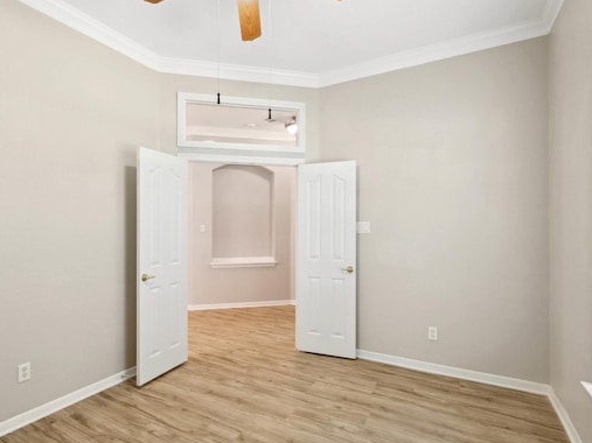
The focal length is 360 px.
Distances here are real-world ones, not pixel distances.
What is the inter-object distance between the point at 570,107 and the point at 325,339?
2692 mm

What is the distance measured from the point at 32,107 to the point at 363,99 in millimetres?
2840

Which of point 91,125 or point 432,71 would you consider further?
point 432,71

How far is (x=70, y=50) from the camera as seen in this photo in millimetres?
2569

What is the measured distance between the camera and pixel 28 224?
2268 mm

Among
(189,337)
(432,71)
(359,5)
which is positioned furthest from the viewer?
(189,337)

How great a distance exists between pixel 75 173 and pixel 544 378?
3934 millimetres

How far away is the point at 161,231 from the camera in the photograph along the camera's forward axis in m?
3.09

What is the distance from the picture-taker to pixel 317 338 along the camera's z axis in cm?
370

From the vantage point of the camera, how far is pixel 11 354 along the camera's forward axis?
84.7 inches

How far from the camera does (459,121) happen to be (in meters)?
3.27

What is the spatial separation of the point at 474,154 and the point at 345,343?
209cm

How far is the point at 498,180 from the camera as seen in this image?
123 inches

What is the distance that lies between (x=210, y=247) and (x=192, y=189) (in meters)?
0.99

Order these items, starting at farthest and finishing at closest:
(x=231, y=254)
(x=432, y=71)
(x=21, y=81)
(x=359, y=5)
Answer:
(x=231, y=254)
(x=432, y=71)
(x=359, y=5)
(x=21, y=81)

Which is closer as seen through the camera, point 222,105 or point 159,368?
point 159,368

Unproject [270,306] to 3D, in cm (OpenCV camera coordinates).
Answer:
(-45, 143, 600)

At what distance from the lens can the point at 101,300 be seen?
279 centimetres

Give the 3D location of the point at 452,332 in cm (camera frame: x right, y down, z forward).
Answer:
(136, 98, 326)

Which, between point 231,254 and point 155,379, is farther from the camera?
point 231,254

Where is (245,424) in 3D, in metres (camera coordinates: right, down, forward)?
(-0.34, 1.36, 2.34)

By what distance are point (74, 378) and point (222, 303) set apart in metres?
3.26

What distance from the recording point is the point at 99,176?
2796 millimetres
